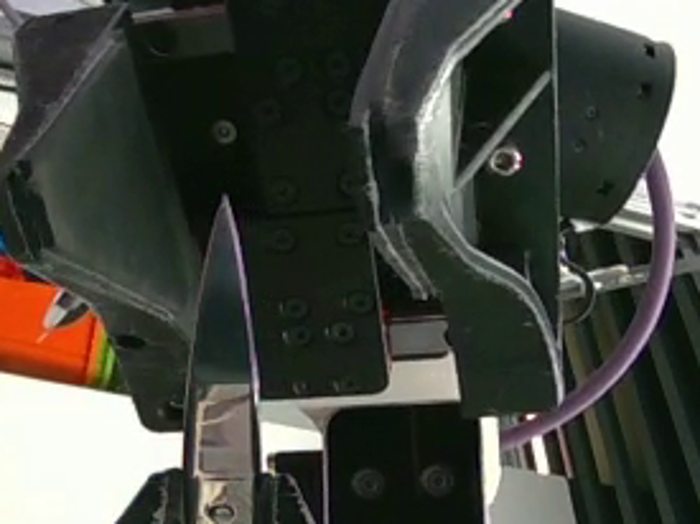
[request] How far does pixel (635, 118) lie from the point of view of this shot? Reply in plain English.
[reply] Along the camera's viewing axis, pixel (635, 118) is 28.2cm out.
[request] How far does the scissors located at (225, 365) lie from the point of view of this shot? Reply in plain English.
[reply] Along the camera's viewing axis, the scissors located at (225, 365) is 13.8cm out.
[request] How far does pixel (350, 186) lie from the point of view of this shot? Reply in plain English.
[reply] Along the camera's viewing axis, pixel (350, 186) is 21.5cm out.
